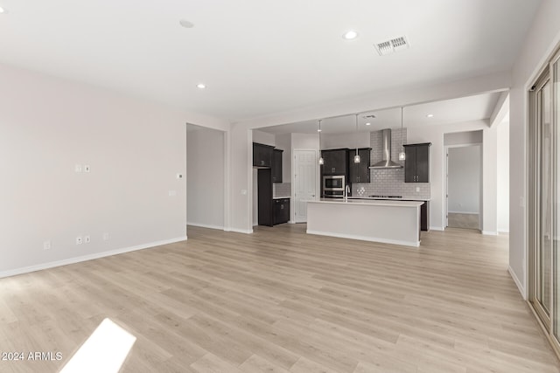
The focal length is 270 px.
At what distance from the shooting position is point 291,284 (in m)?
3.47

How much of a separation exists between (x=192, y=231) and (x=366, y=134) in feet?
19.6

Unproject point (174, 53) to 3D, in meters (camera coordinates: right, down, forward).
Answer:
(-1.36, -1.71, 3.50)

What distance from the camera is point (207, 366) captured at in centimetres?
192

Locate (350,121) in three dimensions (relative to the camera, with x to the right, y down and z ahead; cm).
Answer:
(186, -171, 718)

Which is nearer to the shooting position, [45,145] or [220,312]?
[220,312]

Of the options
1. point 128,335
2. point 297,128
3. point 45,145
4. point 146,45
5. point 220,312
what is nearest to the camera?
point 128,335

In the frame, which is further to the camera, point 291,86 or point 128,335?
point 291,86

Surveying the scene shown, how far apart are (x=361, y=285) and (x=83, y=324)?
118 inches

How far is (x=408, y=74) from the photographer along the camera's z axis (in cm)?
414

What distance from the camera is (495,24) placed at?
283 centimetres

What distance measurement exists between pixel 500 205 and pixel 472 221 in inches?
83.2

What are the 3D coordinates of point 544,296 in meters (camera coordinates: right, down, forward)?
(2.55, 1.06, 2.62)

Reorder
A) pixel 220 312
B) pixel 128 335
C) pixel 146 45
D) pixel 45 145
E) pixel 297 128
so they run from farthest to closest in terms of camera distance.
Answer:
pixel 297 128, pixel 45 145, pixel 146 45, pixel 220 312, pixel 128 335

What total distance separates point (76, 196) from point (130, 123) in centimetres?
164

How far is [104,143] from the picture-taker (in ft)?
16.0

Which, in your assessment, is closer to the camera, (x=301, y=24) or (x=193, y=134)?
(x=301, y=24)

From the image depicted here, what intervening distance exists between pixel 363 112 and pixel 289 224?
4602 millimetres

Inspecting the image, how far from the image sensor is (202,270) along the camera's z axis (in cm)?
406

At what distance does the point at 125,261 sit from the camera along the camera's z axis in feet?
14.9

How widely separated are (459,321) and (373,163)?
6.41 metres

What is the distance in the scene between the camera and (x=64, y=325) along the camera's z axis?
8.16 ft

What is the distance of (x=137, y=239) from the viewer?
5383mm
